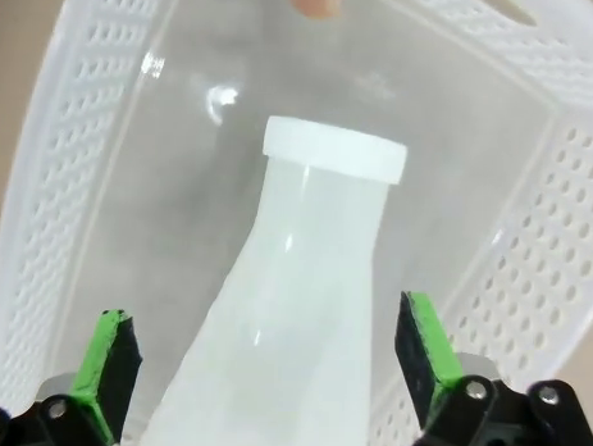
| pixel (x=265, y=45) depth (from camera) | 18.1 cm |
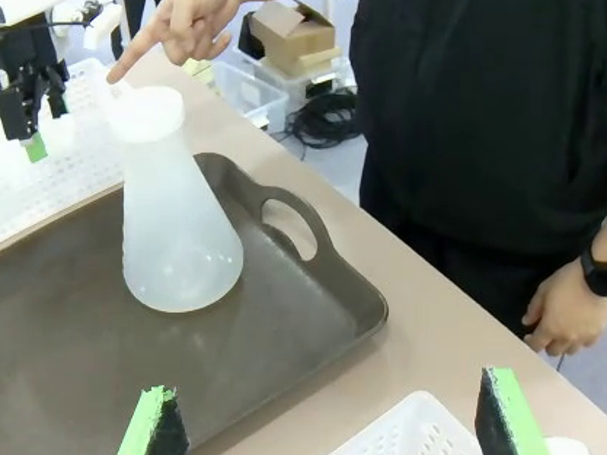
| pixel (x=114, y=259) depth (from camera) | 47.4 cm |
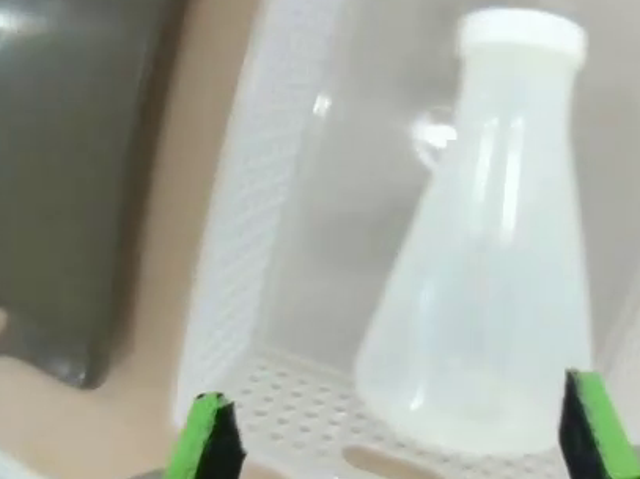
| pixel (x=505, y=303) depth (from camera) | 21.6 cm |
